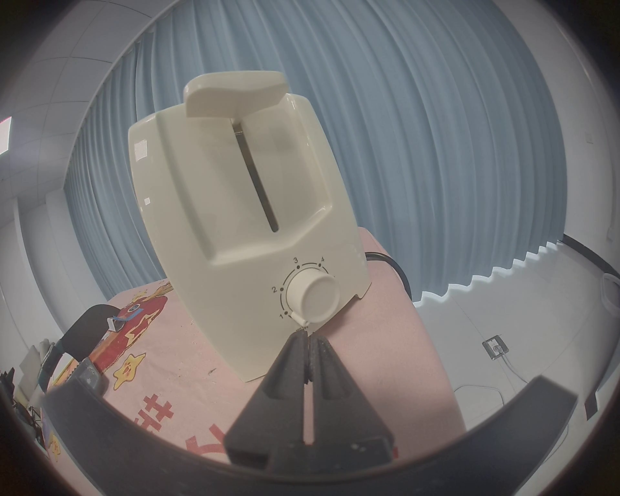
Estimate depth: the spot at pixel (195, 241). 64 mm
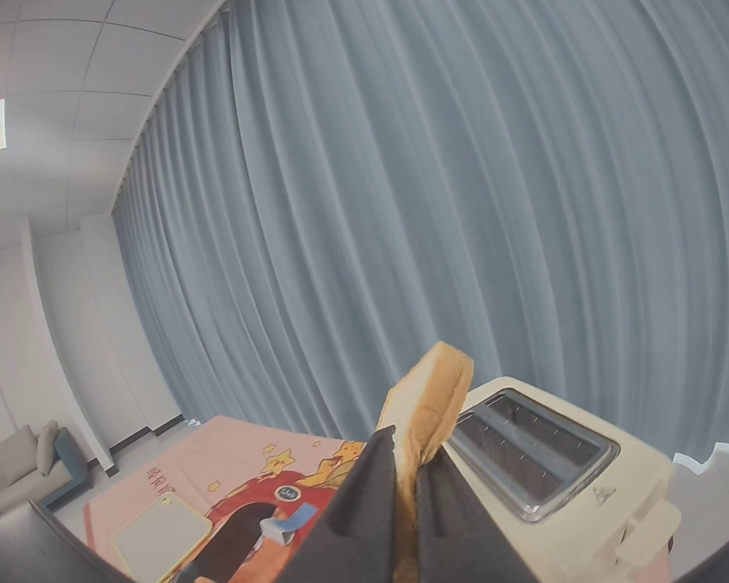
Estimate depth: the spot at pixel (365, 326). 1081 mm
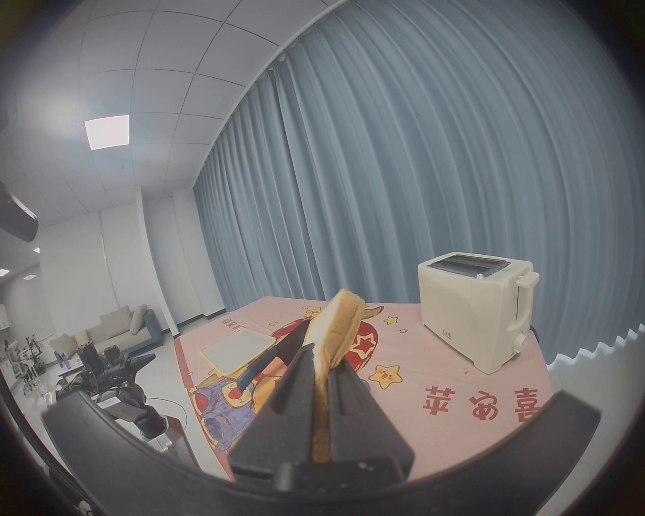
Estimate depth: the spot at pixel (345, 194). 1100 mm
